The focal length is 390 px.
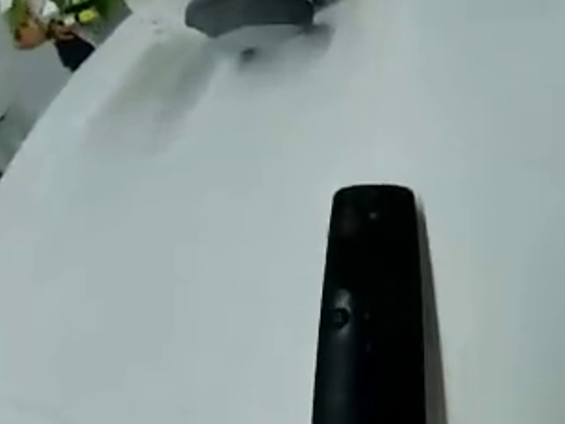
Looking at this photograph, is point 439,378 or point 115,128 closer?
point 439,378

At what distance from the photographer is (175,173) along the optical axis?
0.289m

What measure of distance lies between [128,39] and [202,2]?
21.07 inches

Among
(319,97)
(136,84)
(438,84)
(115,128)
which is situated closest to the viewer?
(438,84)

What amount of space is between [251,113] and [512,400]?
9.82 inches

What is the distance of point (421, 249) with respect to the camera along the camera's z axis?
0.162 meters

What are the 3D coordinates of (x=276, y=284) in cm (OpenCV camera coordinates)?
(-0.3, 3.4, 18.6)

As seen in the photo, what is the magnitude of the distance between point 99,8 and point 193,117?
0.244 metres

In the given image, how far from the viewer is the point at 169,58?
0.474m

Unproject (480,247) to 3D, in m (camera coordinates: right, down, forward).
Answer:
(0.083, 0.013, 0.150)

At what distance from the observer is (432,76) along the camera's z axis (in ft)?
0.748

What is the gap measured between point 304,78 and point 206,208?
12.2 cm

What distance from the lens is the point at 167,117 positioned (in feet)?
1.166

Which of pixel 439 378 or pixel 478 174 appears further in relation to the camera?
pixel 478 174

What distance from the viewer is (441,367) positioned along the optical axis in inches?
5.08

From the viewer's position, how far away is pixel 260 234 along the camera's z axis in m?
0.210

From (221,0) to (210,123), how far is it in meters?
0.100

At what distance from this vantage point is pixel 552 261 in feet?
0.427

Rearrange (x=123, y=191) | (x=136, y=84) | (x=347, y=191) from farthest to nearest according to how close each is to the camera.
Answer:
1. (x=136, y=84)
2. (x=123, y=191)
3. (x=347, y=191)

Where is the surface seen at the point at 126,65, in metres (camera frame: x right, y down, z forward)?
(-0.259, -0.239, 0.571)

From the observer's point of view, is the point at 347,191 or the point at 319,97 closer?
the point at 347,191

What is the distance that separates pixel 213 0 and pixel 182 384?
26.9cm

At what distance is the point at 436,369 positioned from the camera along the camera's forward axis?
0.130 meters
